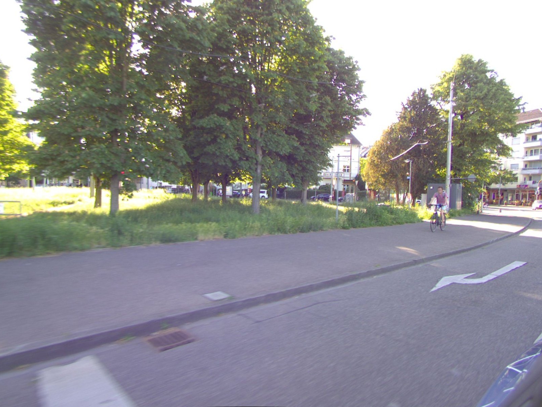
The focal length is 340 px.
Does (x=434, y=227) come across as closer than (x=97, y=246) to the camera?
No

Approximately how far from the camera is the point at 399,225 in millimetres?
15757

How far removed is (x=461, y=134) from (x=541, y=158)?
53.9 metres

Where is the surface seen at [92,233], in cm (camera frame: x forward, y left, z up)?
(767, 421, -67)

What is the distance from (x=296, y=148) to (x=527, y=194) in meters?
75.4

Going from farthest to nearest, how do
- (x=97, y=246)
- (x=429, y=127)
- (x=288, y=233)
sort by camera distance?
1. (x=429, y=127)
2. (x=288, y=233)
3. (x=97, y=246)

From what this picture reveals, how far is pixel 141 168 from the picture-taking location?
14.0m

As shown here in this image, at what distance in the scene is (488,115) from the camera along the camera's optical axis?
31.0 m

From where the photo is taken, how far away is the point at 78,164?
12.6 meters

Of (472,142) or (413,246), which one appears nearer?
(413,246)

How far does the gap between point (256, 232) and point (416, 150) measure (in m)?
28.0

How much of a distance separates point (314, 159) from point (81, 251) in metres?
18.2

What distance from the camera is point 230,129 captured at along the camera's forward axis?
56.7ft

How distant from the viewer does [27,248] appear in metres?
6.49

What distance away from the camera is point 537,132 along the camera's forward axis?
7391 centimetres

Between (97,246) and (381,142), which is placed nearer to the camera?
(97,246)

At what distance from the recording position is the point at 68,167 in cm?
1239

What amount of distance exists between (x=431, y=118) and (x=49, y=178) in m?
32.8

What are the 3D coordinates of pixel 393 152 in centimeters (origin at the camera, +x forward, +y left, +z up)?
(3781, -1329, 542)

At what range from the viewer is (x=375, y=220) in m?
15.9

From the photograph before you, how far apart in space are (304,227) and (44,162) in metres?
10.4

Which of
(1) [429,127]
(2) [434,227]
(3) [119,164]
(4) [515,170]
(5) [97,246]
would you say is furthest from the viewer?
(4) [515,170]

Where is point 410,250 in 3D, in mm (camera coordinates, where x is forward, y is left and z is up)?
(9343, -3727, -1217)
